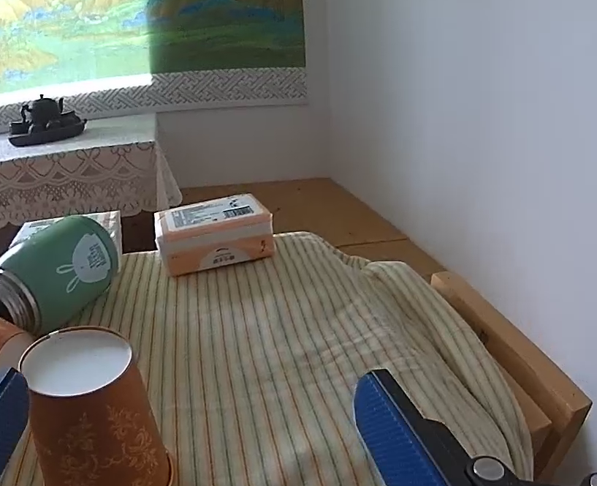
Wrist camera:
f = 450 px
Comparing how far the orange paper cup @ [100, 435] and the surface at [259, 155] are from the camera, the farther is the surface at [259, 155].
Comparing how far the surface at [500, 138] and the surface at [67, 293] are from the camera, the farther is the surface at [500, 138].
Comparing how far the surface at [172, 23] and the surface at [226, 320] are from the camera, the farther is the surface at [172, 23].
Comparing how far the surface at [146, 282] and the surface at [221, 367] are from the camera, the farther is the surface at [146, 282].
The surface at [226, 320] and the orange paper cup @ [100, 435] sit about 203 mm from each other.
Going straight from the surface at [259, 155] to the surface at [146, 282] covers 1493 mm.
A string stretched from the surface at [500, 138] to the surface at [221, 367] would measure 854 mm.
